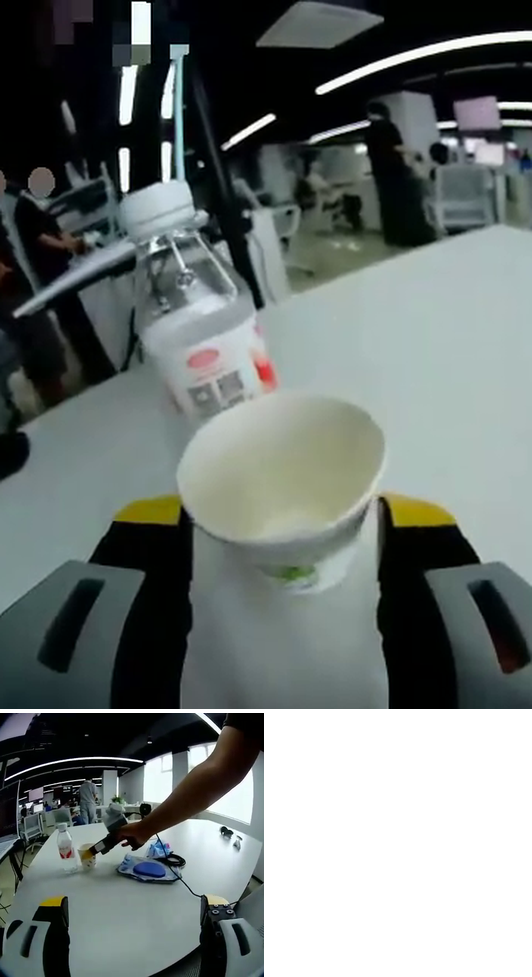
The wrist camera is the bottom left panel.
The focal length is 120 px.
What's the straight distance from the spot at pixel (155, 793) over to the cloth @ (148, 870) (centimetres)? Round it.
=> 417 cm
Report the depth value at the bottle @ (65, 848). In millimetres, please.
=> 329 mm
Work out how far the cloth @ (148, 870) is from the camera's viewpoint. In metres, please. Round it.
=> 0.39 m
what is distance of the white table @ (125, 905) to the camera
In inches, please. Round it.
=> 10 in
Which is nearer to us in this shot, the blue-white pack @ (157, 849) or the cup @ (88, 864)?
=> the cup
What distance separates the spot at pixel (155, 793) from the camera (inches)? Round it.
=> 156 in
